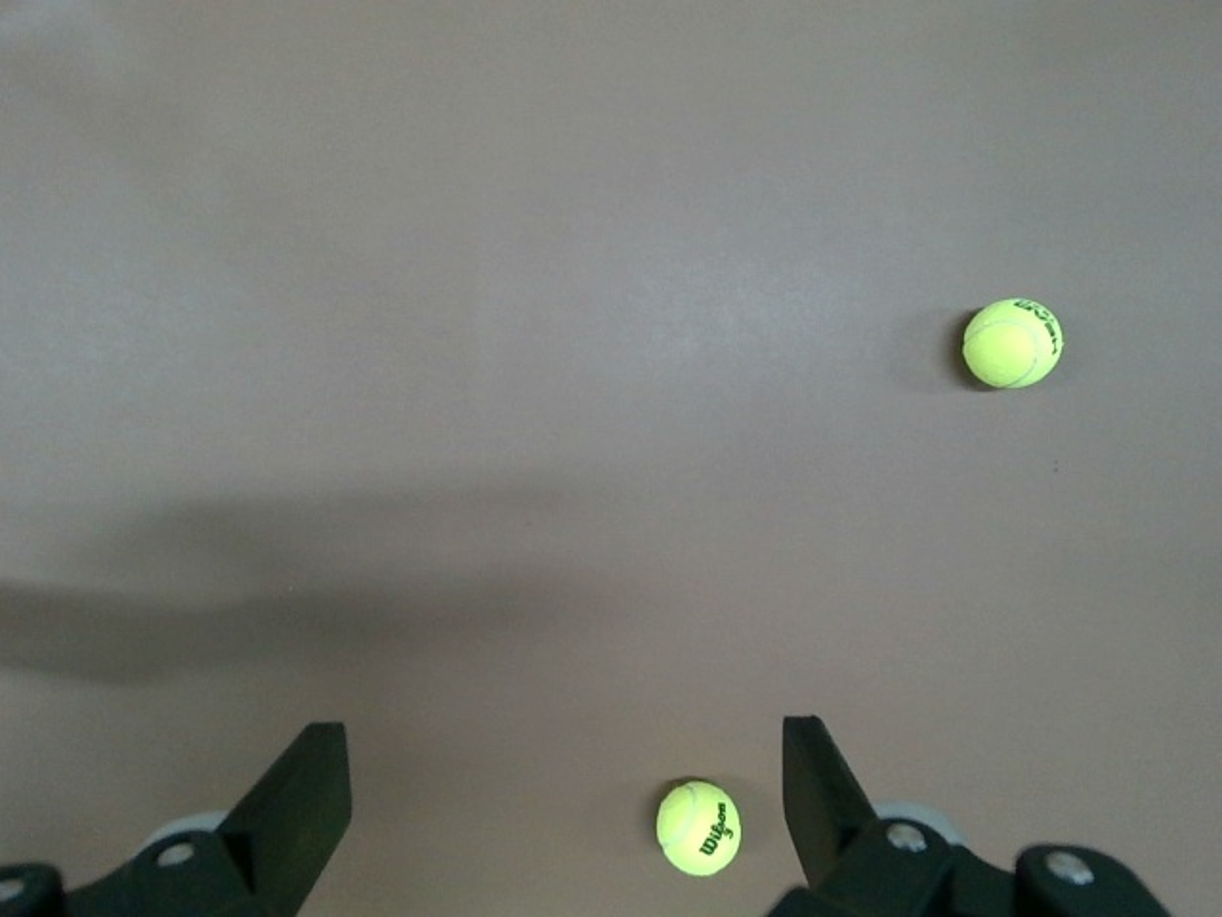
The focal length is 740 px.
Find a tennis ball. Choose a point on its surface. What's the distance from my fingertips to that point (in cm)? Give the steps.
Where the fingertips would meet: pixel (566, 730), depth ≈ 16.4 cm
Tennis ball: pixel (695, 824), depth ≈ 57.5 cm
Forward = object depth - fingertip depth = 57.5 - 16.4 = 41.1 cm
Right of the fingertips ≈ 7.4 cm
Down from the fingertips ≈ 22.4 cm
Total distance = √(forward² + right² + down²) = √(41.1² + 7.4² + 22.4²) = 47.4 cm
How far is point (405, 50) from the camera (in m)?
0.562
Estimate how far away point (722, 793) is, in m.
0.601
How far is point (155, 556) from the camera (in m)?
0.606
